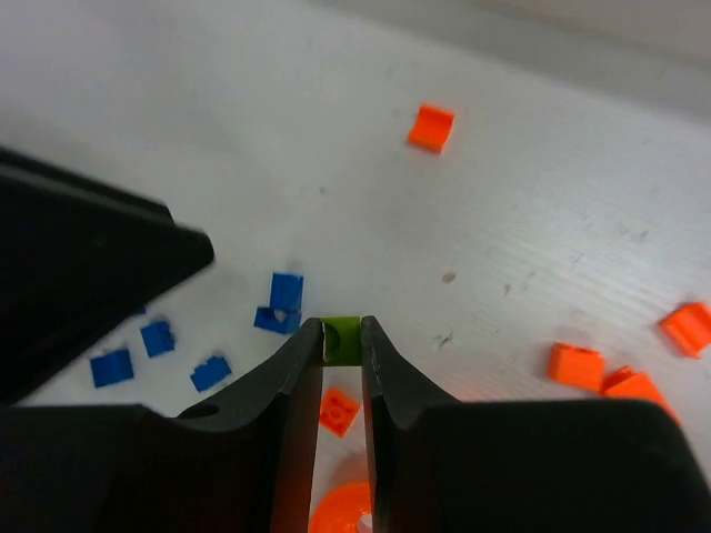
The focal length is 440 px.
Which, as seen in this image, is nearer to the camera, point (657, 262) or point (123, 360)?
point (657, 262)

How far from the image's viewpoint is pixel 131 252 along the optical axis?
0.436 ft

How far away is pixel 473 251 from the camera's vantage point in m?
0.196

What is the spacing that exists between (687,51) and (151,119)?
0.251m

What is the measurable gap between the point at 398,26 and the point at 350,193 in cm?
8.6

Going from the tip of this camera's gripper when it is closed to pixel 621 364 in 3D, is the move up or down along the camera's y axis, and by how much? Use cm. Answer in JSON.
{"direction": "down", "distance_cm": 2.0}

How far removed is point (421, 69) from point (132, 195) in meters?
0.141

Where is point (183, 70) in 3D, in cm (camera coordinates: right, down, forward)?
(-9.5, -10.9, 23.7)

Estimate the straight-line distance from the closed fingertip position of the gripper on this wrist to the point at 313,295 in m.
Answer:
0.063

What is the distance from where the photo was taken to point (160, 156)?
0.773 feet

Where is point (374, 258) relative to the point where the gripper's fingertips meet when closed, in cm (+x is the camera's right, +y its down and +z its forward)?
(1.3, -2.5, 5.6)

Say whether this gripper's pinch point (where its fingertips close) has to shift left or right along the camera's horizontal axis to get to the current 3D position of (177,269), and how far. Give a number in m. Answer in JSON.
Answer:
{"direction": "left", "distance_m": 0.055}

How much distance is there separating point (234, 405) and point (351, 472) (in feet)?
0.464

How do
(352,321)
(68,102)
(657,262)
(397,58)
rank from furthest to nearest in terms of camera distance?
(68,102)
(397,58)
(657,262)
(352,321)

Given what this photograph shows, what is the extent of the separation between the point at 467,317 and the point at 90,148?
8.87 inches

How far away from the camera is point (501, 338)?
19.0 cm

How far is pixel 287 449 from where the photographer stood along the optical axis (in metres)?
0.072

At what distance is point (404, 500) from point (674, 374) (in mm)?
178

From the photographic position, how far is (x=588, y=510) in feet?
0.094

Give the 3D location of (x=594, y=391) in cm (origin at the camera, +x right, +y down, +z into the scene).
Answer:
(9.6, 4.9, 17.7)

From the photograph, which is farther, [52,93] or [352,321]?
[52,93]

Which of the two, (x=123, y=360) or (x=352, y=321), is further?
(x=123, y=360)

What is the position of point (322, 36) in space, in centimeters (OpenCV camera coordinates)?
(-1.8, -11.9, 22.1)

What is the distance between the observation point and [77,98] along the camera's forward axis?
0.252 meters

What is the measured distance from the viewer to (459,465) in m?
0.030

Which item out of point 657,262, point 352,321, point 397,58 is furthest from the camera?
point 397,58

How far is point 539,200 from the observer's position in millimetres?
192
